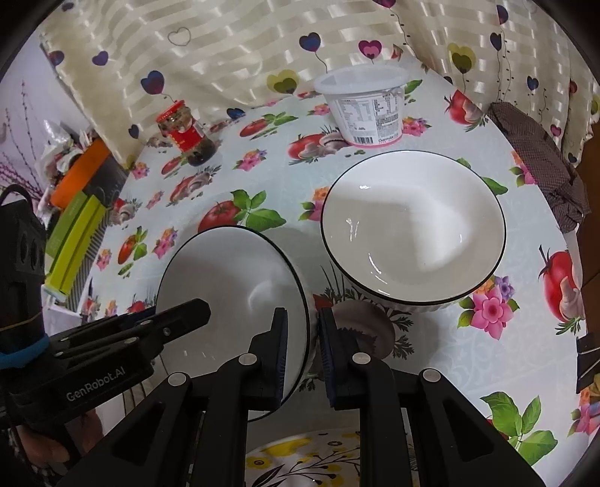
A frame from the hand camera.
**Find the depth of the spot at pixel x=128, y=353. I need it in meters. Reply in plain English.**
The camera sees the spot at pixel x=128, y=353 at a depth of 0.070 meters.

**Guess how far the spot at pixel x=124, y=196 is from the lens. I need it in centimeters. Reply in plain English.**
In this image, the depth of the spot at pixel x=124, y=196 is roughly 44.1 centimeters.

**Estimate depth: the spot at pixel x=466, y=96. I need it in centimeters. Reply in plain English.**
The estimated depth of the spot at pixel x=466, y=96 from the camera is 19.6 centimeters.

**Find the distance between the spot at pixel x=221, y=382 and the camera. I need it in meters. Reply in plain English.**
The spot at pixel x=221, y=382 lies at roughly 0.064 meters from the camera.

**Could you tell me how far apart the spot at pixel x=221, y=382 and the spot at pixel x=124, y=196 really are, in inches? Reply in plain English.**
As the crow flies, the spot at pixel x=221, y=382 to the spot at pixel x=124, y=196 is 23.2 inches.

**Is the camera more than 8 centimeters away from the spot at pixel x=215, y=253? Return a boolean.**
true

